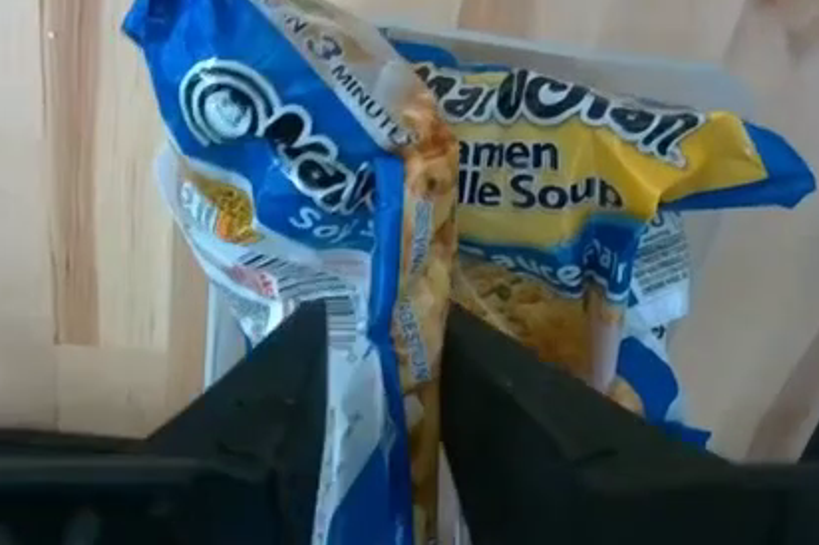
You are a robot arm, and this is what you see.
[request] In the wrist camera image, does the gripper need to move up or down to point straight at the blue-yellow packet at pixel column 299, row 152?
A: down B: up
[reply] B
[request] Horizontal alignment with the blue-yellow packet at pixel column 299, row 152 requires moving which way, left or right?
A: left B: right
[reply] A
